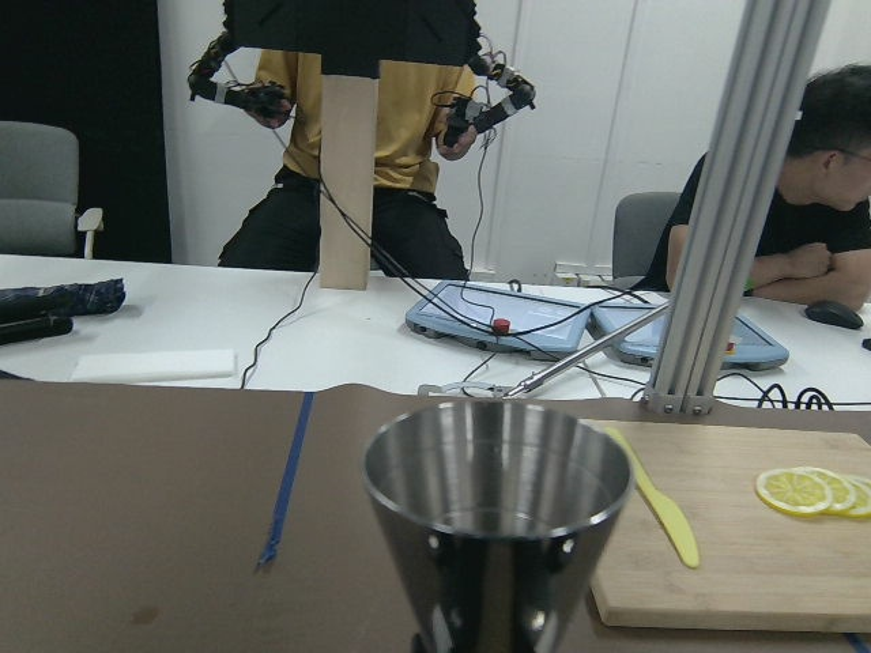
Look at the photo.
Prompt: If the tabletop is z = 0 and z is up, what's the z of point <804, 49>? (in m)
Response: 0.368 metres

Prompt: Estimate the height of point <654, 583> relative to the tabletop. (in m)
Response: 0.017 metres

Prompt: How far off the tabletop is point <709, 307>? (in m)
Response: 0.128 metres

